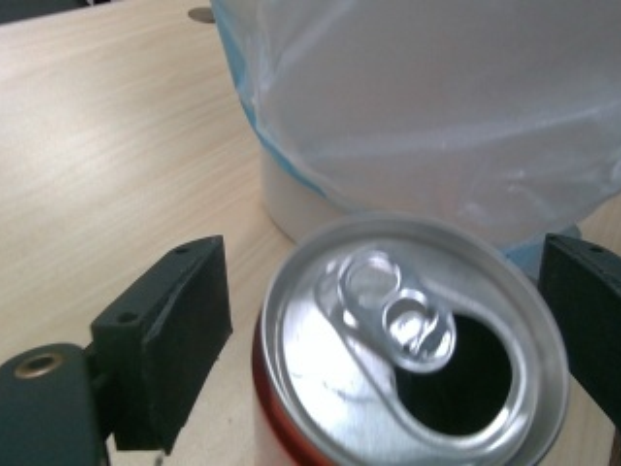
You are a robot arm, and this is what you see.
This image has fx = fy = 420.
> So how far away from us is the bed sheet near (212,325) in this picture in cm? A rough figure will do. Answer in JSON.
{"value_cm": null}
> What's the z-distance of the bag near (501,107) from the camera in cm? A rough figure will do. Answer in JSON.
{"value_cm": 14}
